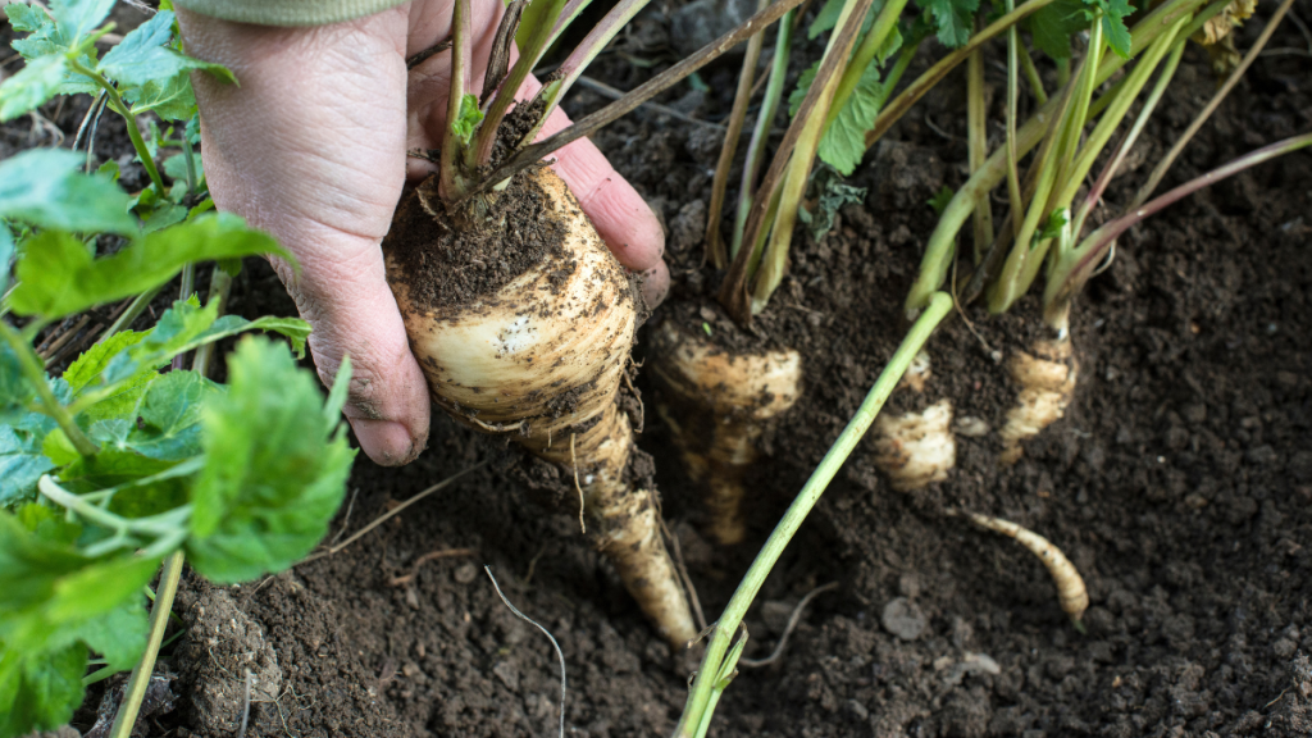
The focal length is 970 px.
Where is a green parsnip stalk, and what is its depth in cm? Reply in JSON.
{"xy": [793, 522], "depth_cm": 25.7}
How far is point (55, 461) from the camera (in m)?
0.18
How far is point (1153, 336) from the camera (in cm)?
34.3
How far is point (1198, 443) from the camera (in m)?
0.33
